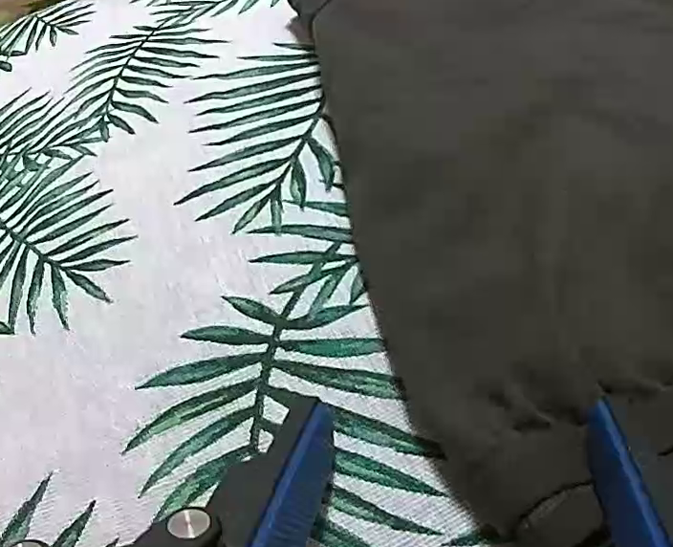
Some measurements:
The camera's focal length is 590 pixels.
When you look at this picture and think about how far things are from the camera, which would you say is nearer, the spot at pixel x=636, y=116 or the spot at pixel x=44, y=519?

The spot at pixel x=44, y=519

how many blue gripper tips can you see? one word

Two

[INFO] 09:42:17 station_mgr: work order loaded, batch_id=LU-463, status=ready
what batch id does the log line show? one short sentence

The batch ID is LU-463.

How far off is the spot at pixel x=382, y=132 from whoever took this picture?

183mm

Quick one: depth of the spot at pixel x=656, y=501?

76mm

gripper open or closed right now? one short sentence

The gripper is open.

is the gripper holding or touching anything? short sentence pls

It isn't gripping anything, but its right jaw is over or against the dark fabric.

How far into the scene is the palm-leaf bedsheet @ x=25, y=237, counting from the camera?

181mm

